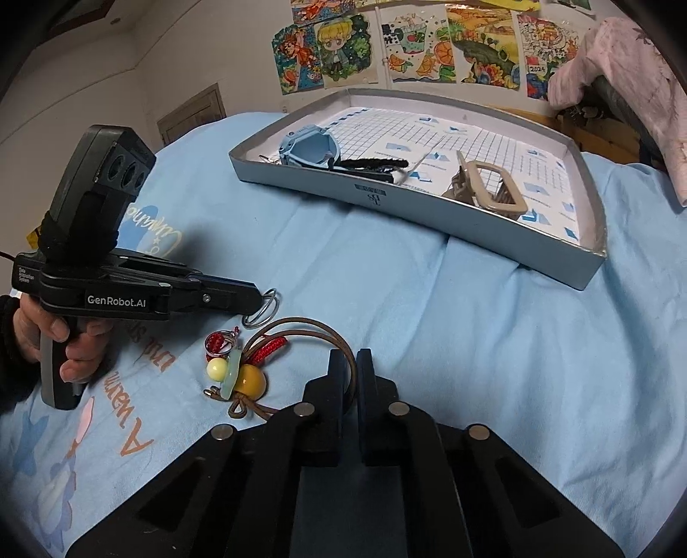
Input: Is it the case that the blue watch at (307, 148) is closer to the camera than the spot at pixel (322, 386)?
Output: No.
Input: Distance, the spot at pixel (194, 195) to the blue watch at (307, 148) (centimetres)?
Output: A string stretched from the spot at pixel (194, 195) to the blue watch at (307, 148) would measure 14.9 cm.
Input: Report the depth value at the spot at pixel (409, 186). (in centimetres)
Output: The camera's distance to the spot at pixel (409, 186) comes out to 20.1 cm.
